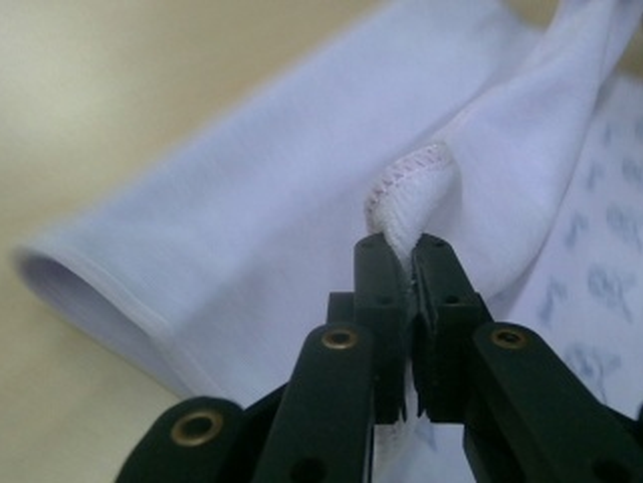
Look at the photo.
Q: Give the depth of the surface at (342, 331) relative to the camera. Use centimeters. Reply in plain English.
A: The surface at (342, 331) appears at a camera distance of 7.3 cm.
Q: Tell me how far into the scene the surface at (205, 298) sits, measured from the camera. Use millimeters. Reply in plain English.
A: Seen from the camera, the surface at (205, 298) lies at a depth of 190 mm.
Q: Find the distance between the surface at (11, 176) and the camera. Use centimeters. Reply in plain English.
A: Seen from the camera, the surface at (11, 176) lies at a depth of 22.5 cm.
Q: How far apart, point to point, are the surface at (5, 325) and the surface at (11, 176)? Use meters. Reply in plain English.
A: The distance of the surface at (5, 325) from the surface at (11, 176) is about 0.081 m.
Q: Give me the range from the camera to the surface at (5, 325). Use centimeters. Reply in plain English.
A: In camera coordinates, the surface at (5, 325) has a depth of 18.5 cm.
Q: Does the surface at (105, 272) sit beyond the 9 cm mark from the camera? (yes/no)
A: Yes.
